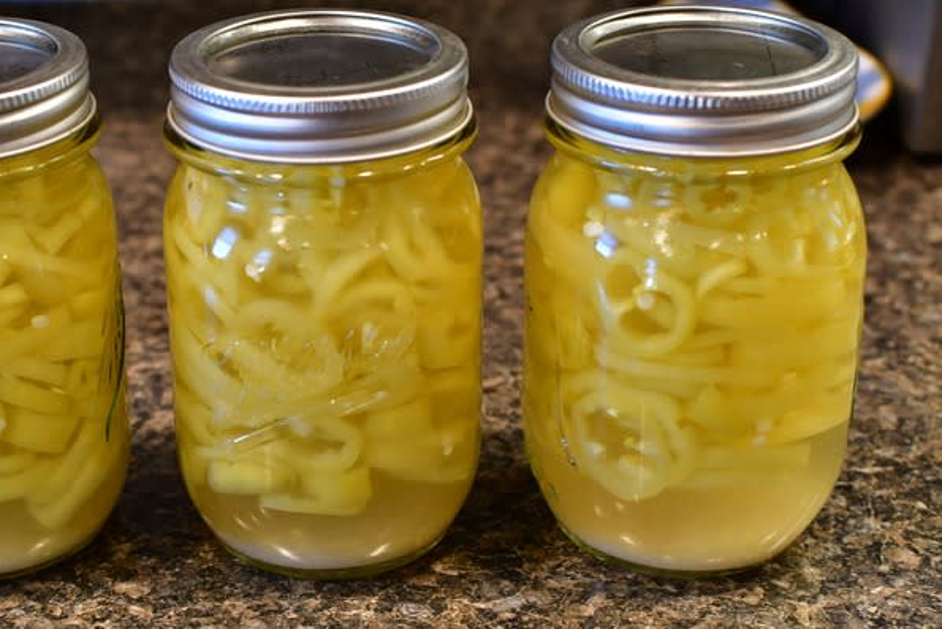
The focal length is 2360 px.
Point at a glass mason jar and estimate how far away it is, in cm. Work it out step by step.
Position in the image: (325, 285)
Endpoints: (320, 10), (334, 575)
Size in the image = √((334 − 320)² + (575 − 10)²) = 565 px
Physical size ≈ 13.9 cm
Distance = focal length × physical size ÷ size in the image = 2360 × 13.9 ÷ 565 = 58.1 cm
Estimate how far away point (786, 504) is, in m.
0.60
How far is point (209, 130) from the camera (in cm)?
56.8
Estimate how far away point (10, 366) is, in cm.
58.2
